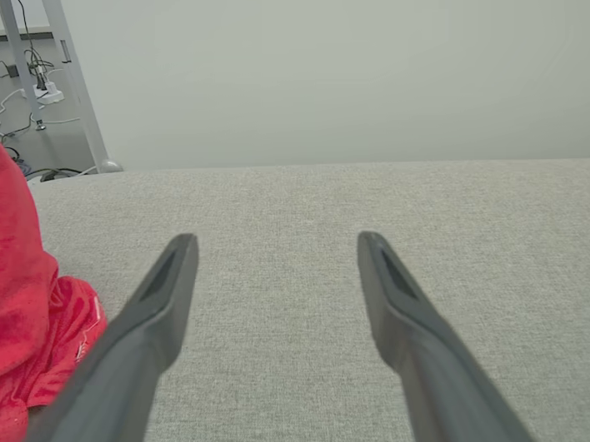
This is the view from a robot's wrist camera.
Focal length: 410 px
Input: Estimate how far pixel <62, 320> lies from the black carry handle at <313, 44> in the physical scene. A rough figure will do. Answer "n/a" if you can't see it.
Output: n/a
Input: The pale wall at <394, 40> — depth? A rough figure will do. Answer "n/a" if you can't see it.
Output: 600 millimetres.
Input: Where along the depth axis is pixel <310, 234>, counting from the camera? A rough figure will do.
Output: 348 millimetres.
